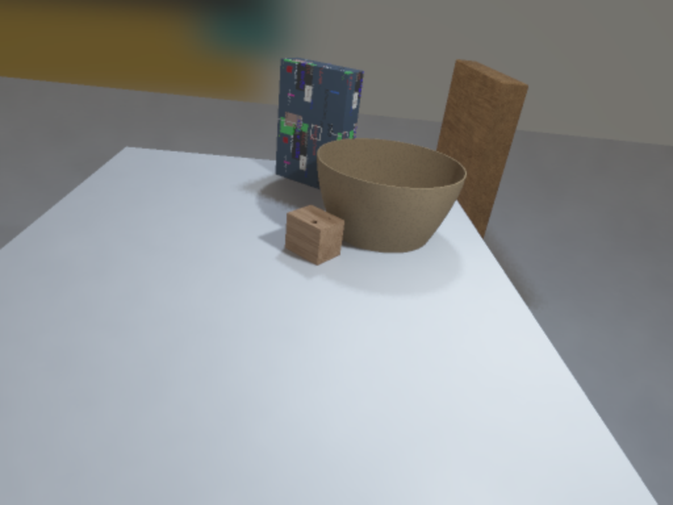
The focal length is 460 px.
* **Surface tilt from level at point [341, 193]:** 78 degrees
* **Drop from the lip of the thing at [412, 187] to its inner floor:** 13.1 cm
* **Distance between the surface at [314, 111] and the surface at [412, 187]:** 25.0 cm
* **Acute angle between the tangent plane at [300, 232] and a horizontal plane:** 90 degrees
